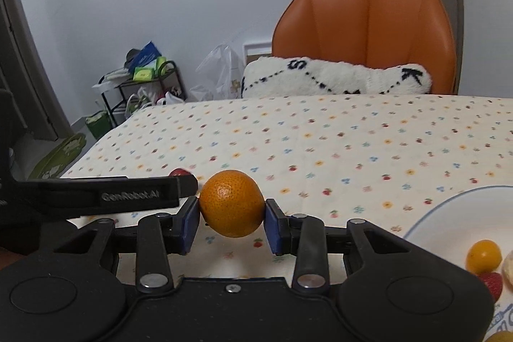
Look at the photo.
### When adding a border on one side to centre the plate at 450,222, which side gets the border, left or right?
right

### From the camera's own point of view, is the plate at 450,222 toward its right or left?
right

